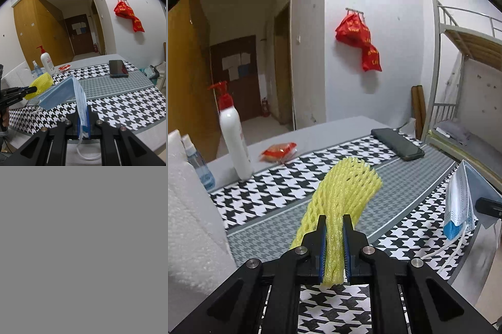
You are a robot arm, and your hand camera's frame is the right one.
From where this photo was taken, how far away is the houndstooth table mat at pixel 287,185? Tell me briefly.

From the lens, the houndstooth table mat at pixel 287,185 is about 278 mm away.

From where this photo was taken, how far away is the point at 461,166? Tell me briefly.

From the lens, the point at 461,166 is about 138 mm away.

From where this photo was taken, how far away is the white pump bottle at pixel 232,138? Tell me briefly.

From the lens, the white pump bottle at pixel 232,138 is about 236 mm away.

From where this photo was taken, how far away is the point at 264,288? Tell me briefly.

From the lens, the point at 264,288 is about 57 mm away.

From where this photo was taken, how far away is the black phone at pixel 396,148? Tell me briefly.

From the lens, the black phone at pixel 396,148 is about 369 mm away.

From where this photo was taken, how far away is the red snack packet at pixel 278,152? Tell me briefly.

From the lens, the red snack packet at pixel 278,152 is about 332 mm away.

